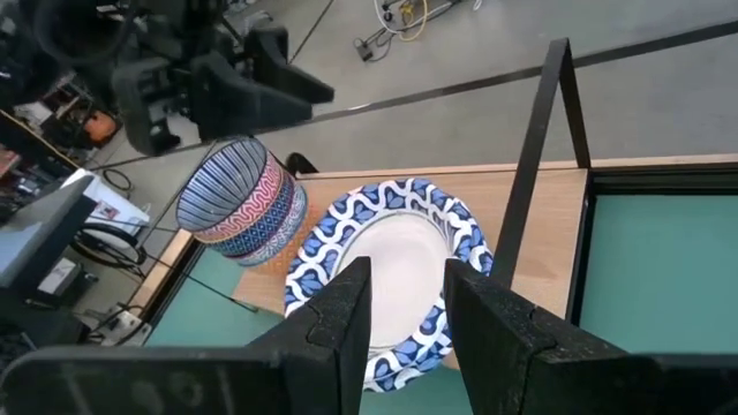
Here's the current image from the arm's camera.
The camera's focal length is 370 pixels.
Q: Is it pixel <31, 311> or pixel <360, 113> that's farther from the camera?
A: pixel <360, 113>
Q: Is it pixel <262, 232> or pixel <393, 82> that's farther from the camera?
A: pixel <393, 82>
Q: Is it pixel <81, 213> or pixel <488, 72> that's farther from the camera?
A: pixel <488, 72>
